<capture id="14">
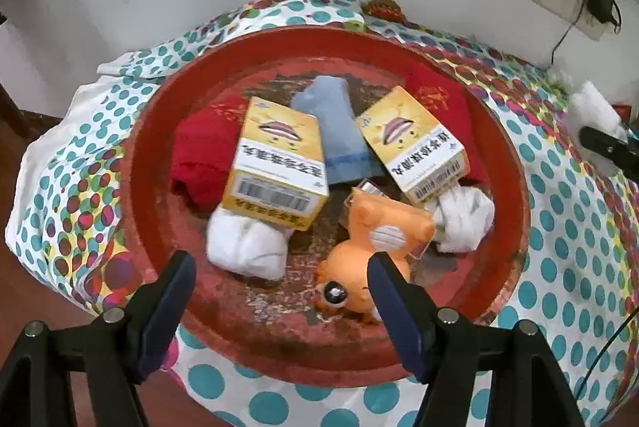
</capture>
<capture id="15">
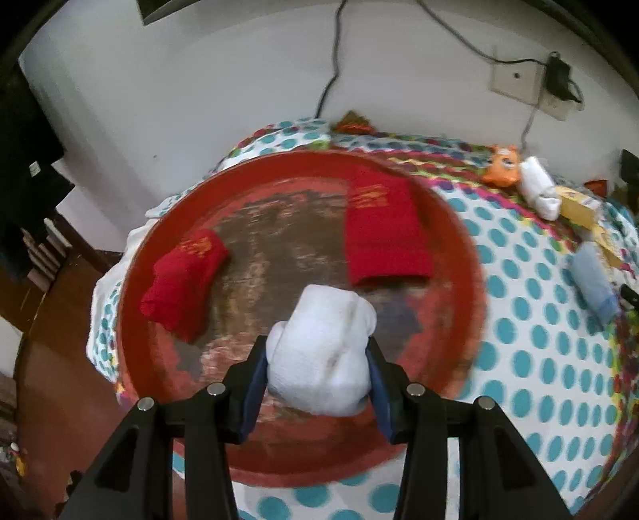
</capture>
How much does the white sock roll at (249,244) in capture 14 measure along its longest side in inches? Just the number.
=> 1.9
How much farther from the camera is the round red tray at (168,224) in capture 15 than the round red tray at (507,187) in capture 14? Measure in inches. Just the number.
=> 1.7
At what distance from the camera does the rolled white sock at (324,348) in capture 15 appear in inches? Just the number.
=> 3.6
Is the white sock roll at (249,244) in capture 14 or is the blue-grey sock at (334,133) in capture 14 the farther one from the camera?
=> blue-grey sock
